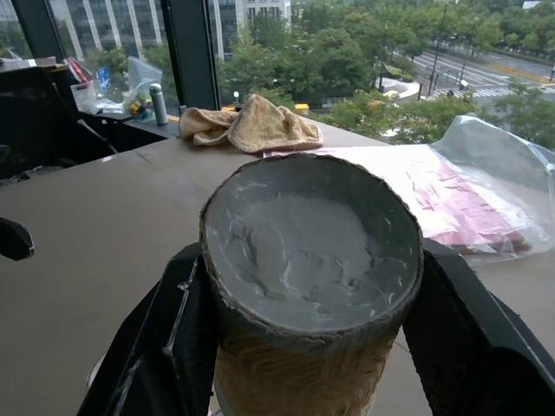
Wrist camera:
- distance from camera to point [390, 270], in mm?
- 71mm
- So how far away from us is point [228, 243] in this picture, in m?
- 0.074m
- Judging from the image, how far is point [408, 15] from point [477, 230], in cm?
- 81.9cm
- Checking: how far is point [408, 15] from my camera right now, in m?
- 0.921m
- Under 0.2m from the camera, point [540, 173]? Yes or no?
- no
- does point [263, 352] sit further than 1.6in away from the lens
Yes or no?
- yes
